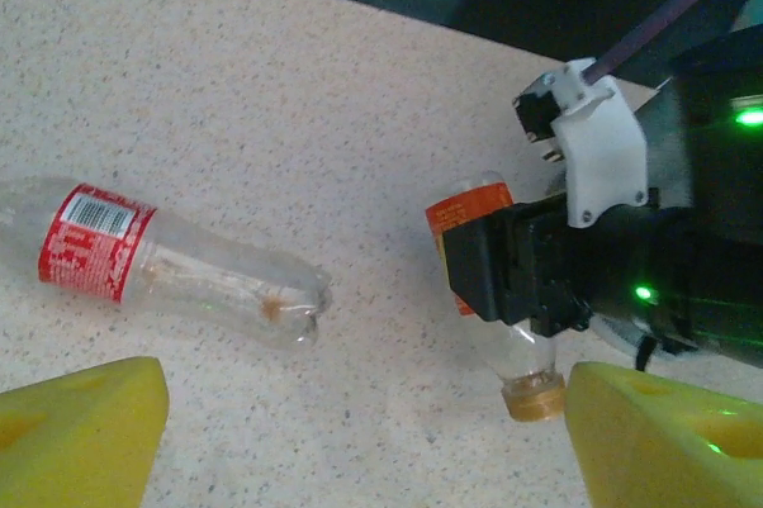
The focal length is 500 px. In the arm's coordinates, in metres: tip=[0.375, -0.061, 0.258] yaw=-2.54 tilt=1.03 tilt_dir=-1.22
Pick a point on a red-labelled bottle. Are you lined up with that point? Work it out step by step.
Red-labelled bottle: pixel (143, 264)
Where the gripper would land if lowered vertically: (209, 448)
Error right in the image ≈ -0.056 m
Error up in the image ≈ 0.090 m
Image right, in the arm's axes = (cos(yaw), sin(yaw)) = (cos(-2.54), sin(-2.54)) = (-0.824, -0.566)
Image up, in the arm's axes = (-sin(yaw), cos(yaw)) = (0.566, -0.824)
Move = error right × image right + error up × image up = -0.056 × (-0.824, -0.566) + 0.090 × (0.566, -0.824) = (0.097, -0.042) m
New position = tip + move = (0.375, -0.061) + (0.097, -0.042) = (0.472, -0.103) m
Distance to move = √(0.097² + (-0.042)²) = 0.106 m
Lined up (within 0.02 m)? 0.106 ≥ 0.02, so no
